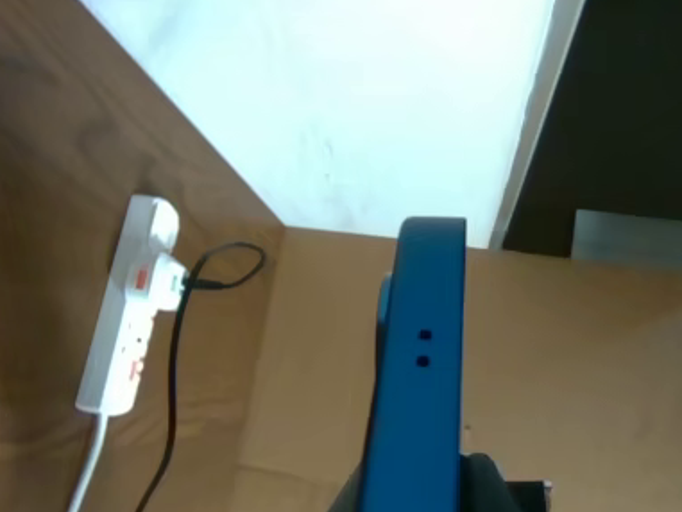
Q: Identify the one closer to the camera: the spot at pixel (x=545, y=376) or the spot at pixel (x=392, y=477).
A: spot at pixel (x=392, y=477)
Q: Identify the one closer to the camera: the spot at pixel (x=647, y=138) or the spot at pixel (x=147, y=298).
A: spot at pixel (x=147, y=298)
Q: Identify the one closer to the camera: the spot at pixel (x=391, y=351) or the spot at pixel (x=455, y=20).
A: spot at pixel (x=391, y=351)
